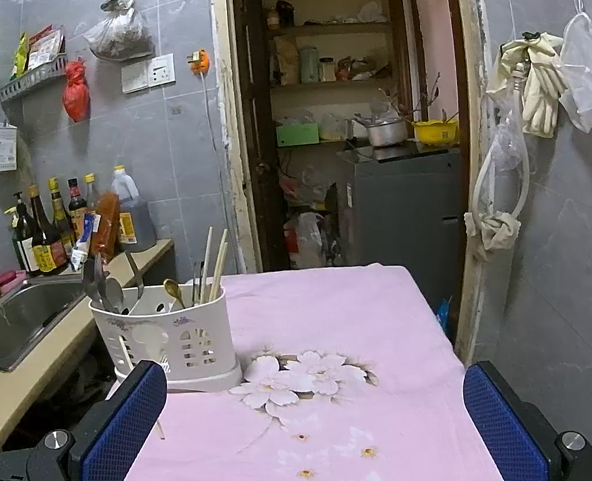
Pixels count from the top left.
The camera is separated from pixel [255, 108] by 167.8 cm.
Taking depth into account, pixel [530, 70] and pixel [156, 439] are 101.4 cm apart.
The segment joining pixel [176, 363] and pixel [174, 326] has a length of 5.7 cm.
